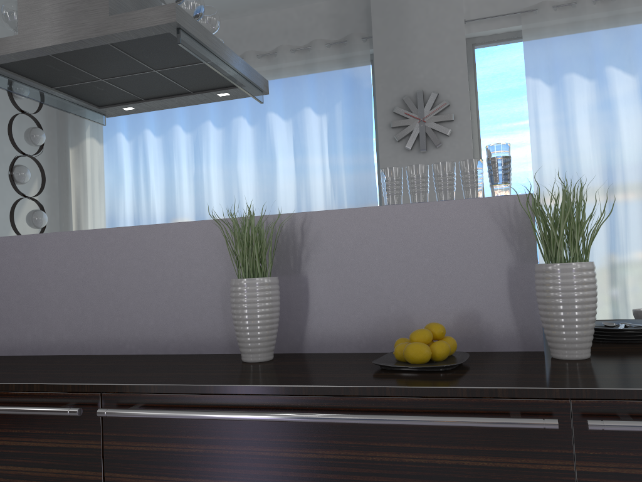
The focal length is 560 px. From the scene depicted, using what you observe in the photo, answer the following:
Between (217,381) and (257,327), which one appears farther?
(257,327)

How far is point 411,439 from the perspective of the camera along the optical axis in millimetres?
1191

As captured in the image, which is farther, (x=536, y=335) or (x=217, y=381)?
(x=536, y=335)

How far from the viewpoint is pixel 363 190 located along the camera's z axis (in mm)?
4709

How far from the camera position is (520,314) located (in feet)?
5.19

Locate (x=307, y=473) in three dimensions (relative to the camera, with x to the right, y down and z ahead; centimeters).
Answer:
(-3, 52, 125)

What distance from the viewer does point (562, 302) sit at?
1394mm

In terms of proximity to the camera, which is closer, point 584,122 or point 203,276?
point 203,276

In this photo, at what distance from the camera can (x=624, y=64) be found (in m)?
4.19

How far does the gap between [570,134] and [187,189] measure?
332 centimetres

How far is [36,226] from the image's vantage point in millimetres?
4485

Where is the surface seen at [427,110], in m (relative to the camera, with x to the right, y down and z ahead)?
(0.86, -1.05, 4.48)

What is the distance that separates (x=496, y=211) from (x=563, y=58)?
3349 mm

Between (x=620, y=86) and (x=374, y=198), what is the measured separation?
2.06m

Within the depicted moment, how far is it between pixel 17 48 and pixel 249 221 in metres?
1.34

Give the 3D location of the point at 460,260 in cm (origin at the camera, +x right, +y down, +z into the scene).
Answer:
(41, 6, 163)

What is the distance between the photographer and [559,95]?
4321 millimetres

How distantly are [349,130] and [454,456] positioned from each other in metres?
3.88

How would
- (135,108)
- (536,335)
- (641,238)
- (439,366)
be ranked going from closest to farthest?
(439,366), (536,335), (135,108), (641,238)

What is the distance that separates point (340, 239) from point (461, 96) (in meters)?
3.15

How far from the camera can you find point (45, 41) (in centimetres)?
216

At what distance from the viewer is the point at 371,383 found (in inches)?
49.0

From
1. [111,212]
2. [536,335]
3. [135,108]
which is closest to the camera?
[536,335]
